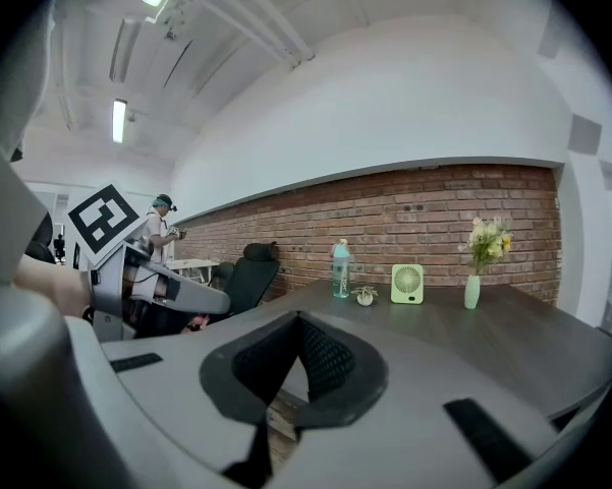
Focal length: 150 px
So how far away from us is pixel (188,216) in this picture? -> 210.9 cm
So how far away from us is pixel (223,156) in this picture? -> 154.7 cm
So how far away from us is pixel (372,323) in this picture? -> 44.7 cm
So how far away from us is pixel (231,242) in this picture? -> 164.0 cm
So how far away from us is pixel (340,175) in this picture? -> 88.4 cm
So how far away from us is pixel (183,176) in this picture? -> 240.9 cm
